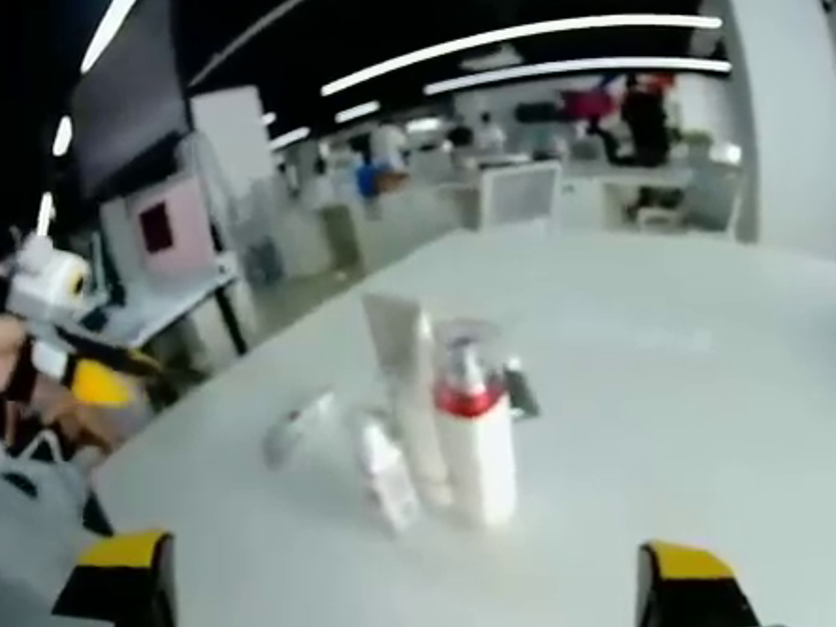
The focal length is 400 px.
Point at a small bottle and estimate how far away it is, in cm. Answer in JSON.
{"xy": [473, 417], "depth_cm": 23.9}
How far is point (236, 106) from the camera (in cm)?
369.5
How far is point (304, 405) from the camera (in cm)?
47.1
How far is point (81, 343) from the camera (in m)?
0.302
